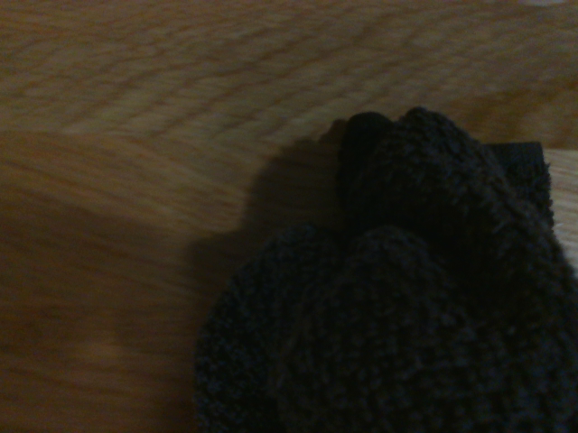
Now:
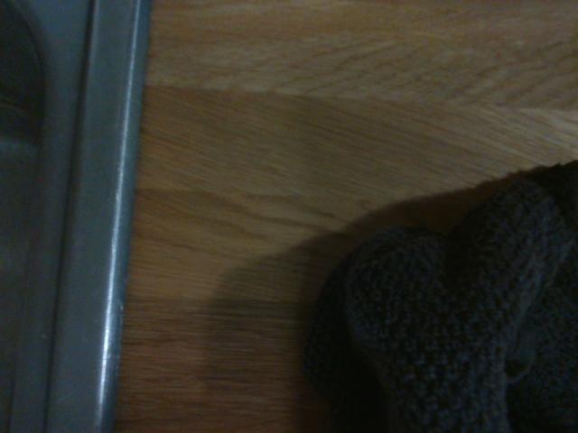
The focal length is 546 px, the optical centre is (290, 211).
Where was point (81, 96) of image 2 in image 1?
out of view
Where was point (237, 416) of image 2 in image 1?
out of view
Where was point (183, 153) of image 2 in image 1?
out of view
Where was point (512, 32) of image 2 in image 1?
[159, 23]
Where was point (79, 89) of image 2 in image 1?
out of view
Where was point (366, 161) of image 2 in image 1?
out of view
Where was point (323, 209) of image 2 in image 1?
out of view
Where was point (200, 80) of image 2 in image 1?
out of view
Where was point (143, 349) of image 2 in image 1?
out of view
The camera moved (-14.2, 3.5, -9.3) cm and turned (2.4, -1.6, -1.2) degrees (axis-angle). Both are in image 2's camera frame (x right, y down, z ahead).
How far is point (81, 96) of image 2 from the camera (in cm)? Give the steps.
Same point in image 1: out of view, so can't triangulate
Depth ≈ 23.8 cm
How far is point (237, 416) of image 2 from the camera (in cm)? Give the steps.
Same point in image 1: out of view, so can't triangulate
Depth ≈ 23.3 cm
